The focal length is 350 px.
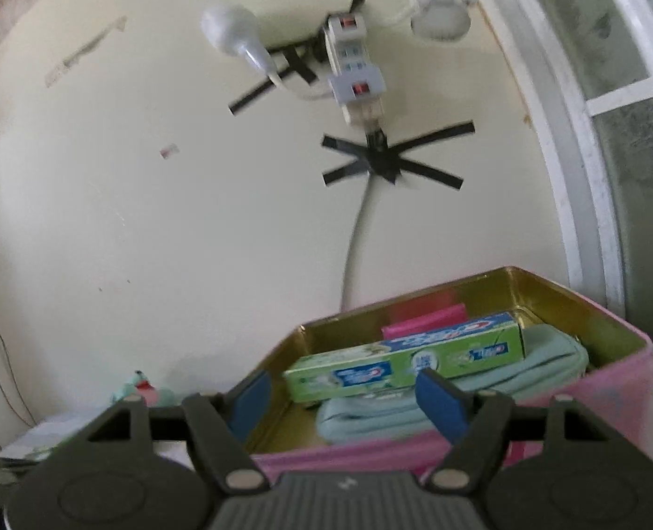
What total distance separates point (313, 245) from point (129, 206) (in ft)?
1.082

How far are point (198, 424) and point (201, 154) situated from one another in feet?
1.681

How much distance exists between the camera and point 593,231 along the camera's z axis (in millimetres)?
431

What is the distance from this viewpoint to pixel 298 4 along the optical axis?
1.521 feet

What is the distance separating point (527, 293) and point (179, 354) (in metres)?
0.539

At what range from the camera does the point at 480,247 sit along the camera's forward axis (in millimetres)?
490

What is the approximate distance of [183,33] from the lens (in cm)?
48.4

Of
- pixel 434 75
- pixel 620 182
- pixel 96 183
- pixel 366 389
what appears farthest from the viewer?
pixel 96 183

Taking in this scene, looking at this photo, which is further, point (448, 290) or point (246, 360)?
point (246, 360)

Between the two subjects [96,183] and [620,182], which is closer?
[620,182]

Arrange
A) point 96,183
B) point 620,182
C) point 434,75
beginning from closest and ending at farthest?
point 620,182, point 434,75, point 96,183

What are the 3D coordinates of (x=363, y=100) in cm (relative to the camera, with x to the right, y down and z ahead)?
(4.7, -22.1, 43.0)

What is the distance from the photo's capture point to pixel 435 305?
0.443 metres

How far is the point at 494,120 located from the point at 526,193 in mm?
125

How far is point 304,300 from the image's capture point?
1.708ft

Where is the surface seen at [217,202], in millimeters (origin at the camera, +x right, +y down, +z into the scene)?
(-167, -98, 515)

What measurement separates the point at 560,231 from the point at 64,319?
943mm

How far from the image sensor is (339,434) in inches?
9.16

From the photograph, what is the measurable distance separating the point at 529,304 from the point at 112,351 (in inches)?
27.42

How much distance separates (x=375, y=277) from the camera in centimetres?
50.8

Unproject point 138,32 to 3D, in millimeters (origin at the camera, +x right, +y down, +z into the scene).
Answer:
(-364, -457, 489)

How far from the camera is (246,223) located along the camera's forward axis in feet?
1.689
